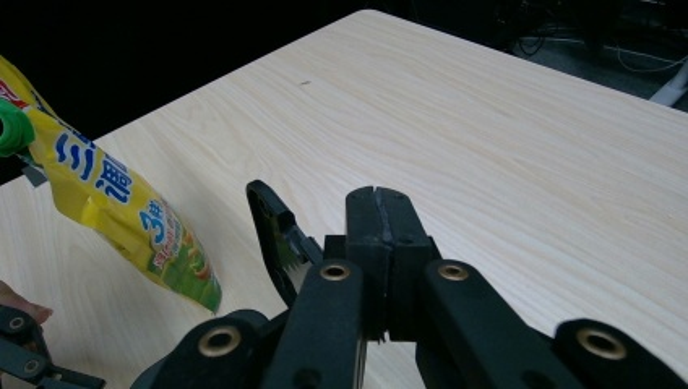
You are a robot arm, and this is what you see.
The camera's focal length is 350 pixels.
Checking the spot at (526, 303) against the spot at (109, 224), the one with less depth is the spot at (109, 224).
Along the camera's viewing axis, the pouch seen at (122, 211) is nineteen centimetres out.
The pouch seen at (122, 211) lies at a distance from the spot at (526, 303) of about twenty-six centimetres.
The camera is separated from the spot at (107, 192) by eighteen centimetres.
